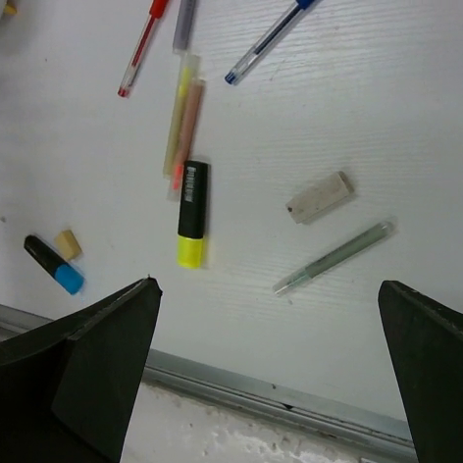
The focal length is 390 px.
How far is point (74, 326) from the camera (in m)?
0.10
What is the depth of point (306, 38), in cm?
29.7
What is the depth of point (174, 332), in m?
0.43
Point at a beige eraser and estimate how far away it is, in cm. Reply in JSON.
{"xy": [68, 245], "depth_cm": 46.7}
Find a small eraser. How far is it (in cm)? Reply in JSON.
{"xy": [334, 188], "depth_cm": 30.4}
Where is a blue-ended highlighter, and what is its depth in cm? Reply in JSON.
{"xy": [48, 259], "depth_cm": 48.8}
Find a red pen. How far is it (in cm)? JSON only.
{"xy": [153, 22], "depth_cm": 35.4}
